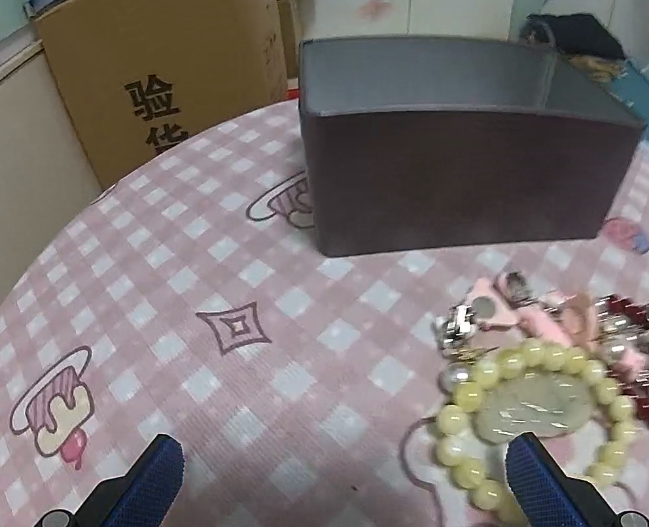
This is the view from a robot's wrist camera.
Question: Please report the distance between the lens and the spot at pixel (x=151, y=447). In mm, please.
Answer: 94 millimetres

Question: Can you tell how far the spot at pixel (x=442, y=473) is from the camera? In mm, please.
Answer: 111 millimetres

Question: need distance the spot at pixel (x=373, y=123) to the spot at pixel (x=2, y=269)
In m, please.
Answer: 0.754 metres

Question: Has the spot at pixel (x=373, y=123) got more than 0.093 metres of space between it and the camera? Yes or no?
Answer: Yes

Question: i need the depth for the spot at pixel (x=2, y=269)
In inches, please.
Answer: 22.5 inches

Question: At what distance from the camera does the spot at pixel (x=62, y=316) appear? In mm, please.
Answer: 171 millimetres

